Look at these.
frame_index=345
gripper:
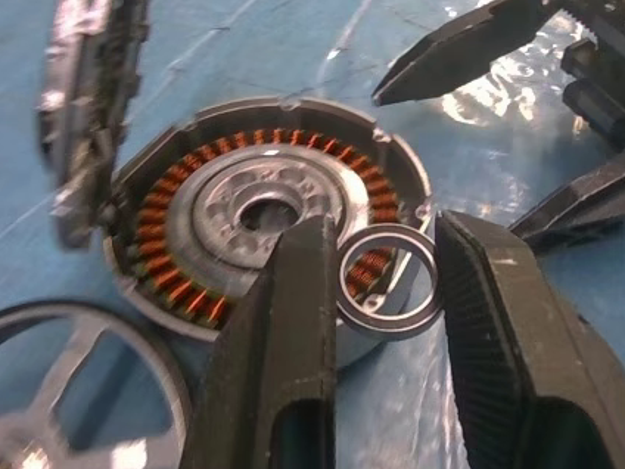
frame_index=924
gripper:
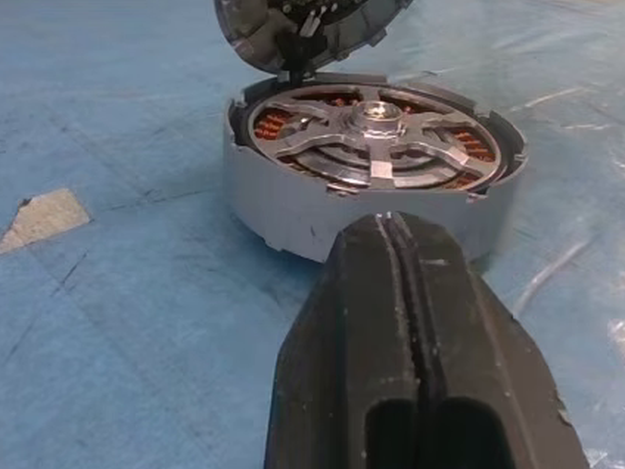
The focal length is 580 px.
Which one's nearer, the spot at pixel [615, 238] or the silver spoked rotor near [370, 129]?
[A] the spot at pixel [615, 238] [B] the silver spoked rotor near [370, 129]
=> [B]
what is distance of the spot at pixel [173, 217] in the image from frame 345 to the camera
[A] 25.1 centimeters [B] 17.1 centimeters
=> [B]
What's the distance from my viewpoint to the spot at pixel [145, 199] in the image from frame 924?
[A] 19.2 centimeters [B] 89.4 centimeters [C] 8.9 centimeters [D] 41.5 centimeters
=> [A]
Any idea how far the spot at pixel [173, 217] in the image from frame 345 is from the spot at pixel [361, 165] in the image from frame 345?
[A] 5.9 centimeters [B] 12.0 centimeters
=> [A]
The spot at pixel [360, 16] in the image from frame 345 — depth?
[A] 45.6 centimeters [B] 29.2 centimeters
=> [B]
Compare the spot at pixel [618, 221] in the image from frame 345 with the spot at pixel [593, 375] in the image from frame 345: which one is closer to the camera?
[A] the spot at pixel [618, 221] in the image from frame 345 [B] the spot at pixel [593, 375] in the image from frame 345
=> [B]
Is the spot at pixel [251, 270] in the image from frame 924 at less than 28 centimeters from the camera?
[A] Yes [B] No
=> [A]
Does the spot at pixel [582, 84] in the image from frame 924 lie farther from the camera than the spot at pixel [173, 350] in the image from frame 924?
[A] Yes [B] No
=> [A]
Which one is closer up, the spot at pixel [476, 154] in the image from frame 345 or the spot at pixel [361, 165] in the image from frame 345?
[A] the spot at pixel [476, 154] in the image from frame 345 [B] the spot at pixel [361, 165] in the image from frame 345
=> [B]
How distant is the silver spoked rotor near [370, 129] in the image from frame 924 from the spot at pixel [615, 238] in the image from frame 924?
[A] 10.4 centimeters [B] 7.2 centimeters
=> [A]
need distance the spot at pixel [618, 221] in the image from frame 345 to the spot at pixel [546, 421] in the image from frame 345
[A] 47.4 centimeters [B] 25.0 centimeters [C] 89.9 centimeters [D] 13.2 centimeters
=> [D]
